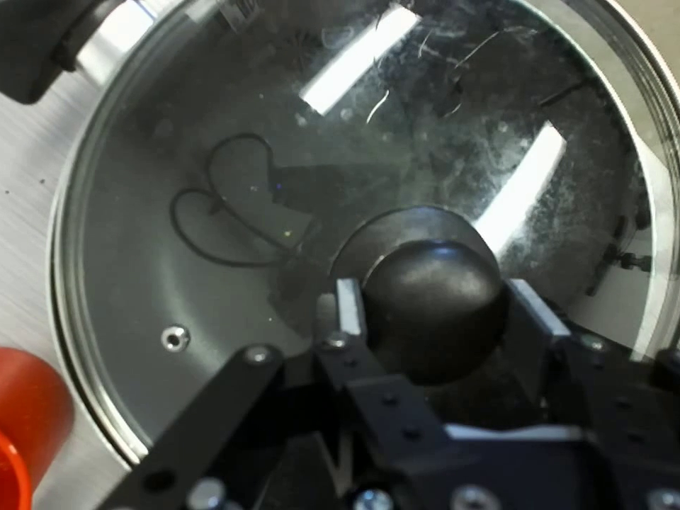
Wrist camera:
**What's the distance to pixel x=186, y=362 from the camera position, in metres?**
0.203 m

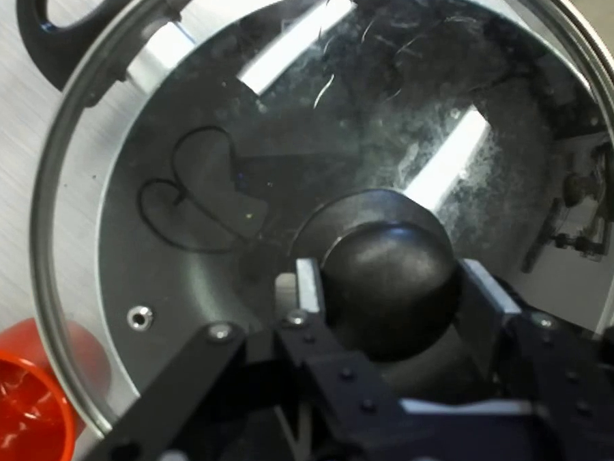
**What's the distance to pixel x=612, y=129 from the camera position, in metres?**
0.209 m

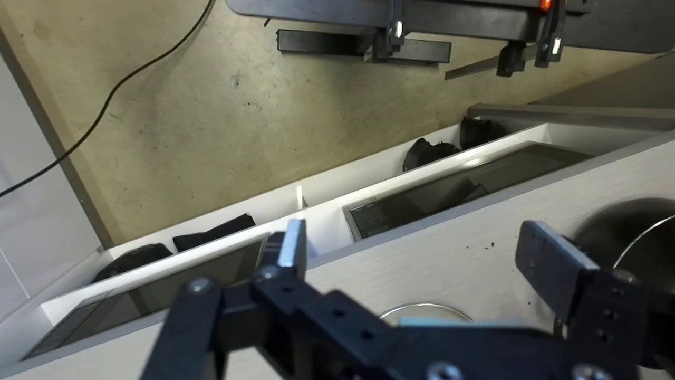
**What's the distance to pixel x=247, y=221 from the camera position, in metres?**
1.455 m

